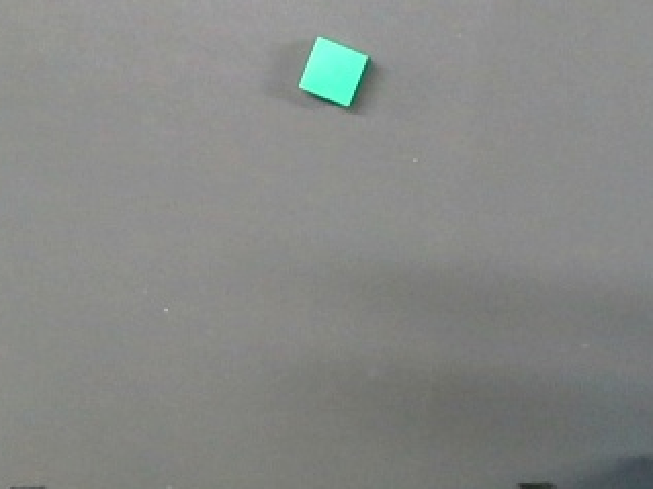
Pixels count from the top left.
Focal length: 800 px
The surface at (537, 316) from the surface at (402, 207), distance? The distance is about 12.7 cm.
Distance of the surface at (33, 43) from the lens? 54.6 cm or so.
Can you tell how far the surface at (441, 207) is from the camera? Maybe 56.1 cm.
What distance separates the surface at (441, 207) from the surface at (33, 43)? I'd say 30.5 cm.
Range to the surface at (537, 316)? 57.6 cm, roughly.
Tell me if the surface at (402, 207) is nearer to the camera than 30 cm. no
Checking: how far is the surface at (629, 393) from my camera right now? 58.6 cm, roughly.
